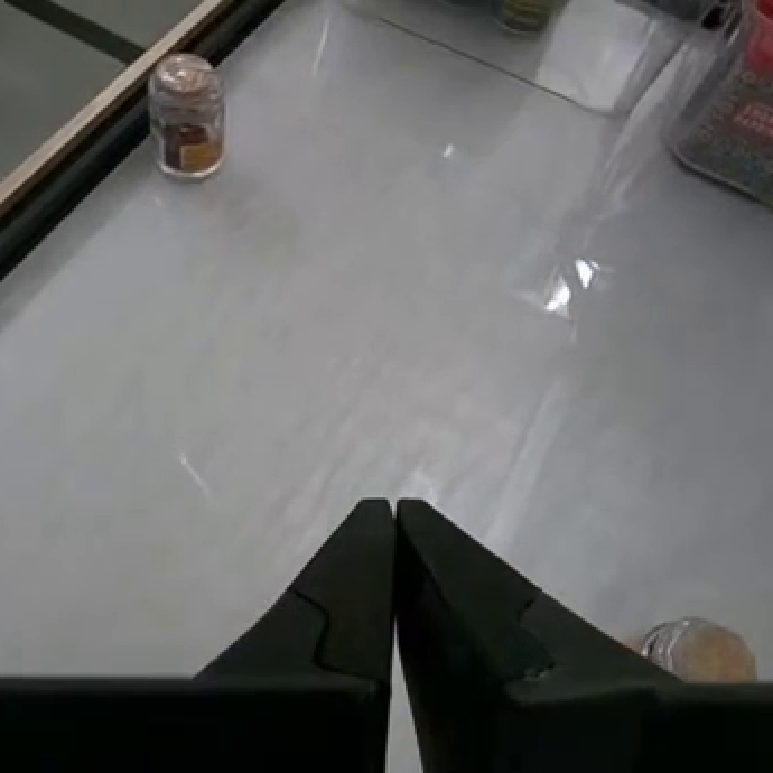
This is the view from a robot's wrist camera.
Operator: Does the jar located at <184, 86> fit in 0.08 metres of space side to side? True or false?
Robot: True
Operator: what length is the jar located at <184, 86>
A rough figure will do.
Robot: 0.07 metres
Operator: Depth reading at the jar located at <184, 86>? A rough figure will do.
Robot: 0.38 metres
